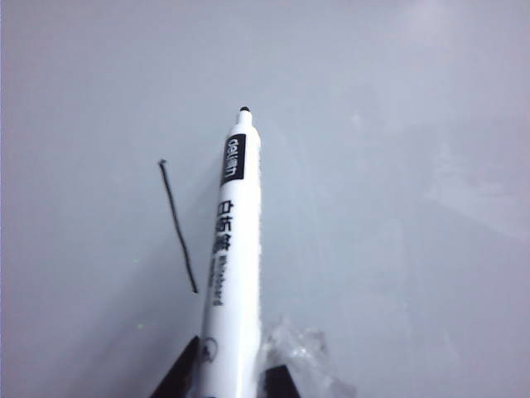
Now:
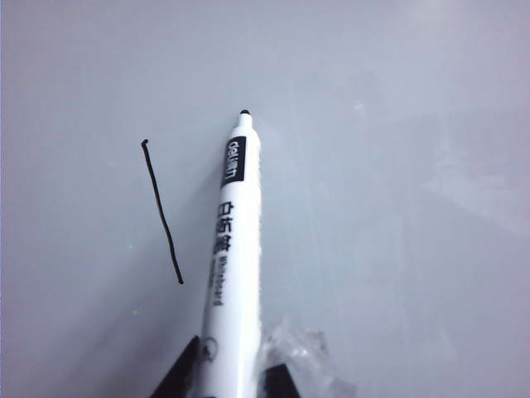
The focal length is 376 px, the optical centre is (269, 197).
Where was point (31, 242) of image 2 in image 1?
[58, 258]
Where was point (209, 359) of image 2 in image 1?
on the gripper
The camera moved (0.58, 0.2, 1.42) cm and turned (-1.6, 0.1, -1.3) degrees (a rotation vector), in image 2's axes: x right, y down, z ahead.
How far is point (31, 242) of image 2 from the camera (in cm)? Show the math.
Same point in image 1: (58, 258)
Lens distortion: small
Without the rotation = (58, 258) rotated by (1.6, -0.1, 1.3) degrees = (57, 243)
Parallax in x = 57 − 31 = 26 px
Pixels from centre = 57 − 269 = -212 px
Depth = (focal length × move right − pixels from centre × move ahead) / parallax = (376 × 0.58 − (-212) × 1.42) / 26 = (218.08 − (-301.04)) / 26 = 519.12 / 26 = 20.0 cm
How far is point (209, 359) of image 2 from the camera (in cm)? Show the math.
Same point in image 1: it moves with the camera, so can't triangulate
Depth ≈ 8.6 cm
